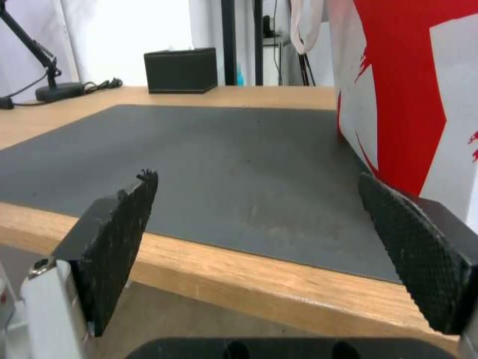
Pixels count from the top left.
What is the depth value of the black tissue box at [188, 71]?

It's about 29.3 in away.

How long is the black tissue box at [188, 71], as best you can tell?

It measures roughly 9.0 in.

